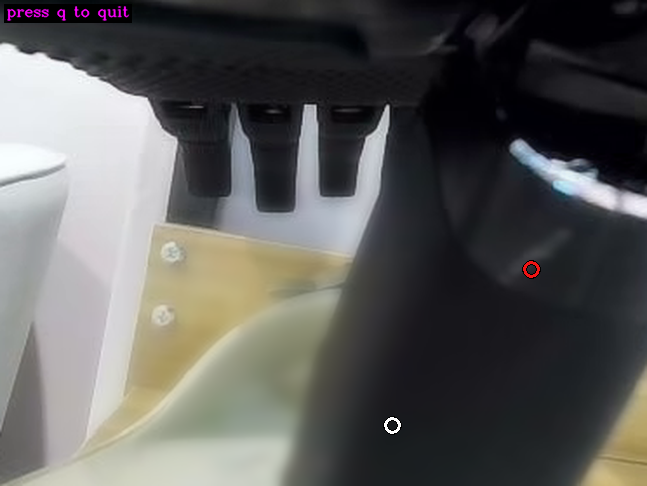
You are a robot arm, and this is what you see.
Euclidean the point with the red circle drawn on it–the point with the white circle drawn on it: 1.1 inches
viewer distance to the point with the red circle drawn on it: 2.0 inches
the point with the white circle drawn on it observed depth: 2.6 inches
